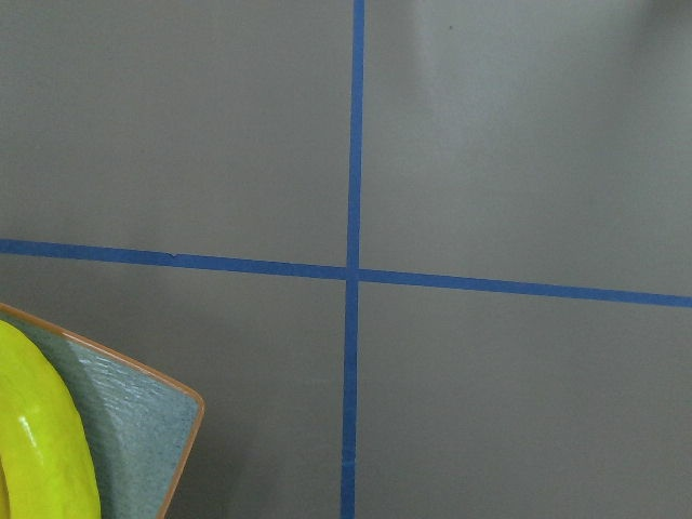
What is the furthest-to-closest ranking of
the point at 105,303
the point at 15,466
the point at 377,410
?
the point at 377,410, the point at 105,303, the point at 15,466

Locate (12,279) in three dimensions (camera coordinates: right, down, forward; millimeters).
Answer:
(-227, 12, 341)

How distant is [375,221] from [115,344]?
21.4cm

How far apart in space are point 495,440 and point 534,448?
0.111ft

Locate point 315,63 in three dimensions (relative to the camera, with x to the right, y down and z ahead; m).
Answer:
(-0.027, -0.172, 0.435)

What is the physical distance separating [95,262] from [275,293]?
12.8 cm

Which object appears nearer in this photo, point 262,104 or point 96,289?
point 96,289

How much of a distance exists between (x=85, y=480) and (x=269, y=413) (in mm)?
122

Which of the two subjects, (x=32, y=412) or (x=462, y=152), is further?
(x=462, y=152)

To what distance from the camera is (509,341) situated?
41.1cm

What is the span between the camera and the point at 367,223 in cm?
40.8

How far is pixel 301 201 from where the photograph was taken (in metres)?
0.400

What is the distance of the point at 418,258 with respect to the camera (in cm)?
41.1

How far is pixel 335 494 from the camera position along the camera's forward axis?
35.3 cm

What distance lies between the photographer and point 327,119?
0.423 m

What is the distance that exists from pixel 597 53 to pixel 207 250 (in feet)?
1.430

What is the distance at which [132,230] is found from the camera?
366mm

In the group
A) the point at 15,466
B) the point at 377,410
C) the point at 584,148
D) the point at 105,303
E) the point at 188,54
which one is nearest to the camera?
the point at 15,466

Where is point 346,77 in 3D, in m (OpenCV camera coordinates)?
(0.000, -0.161, 0.438)

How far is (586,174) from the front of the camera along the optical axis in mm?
470

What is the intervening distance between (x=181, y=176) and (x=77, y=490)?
8.73 inches

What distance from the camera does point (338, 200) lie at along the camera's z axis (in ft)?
1.339

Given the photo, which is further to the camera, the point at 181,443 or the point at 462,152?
the point at 462,152
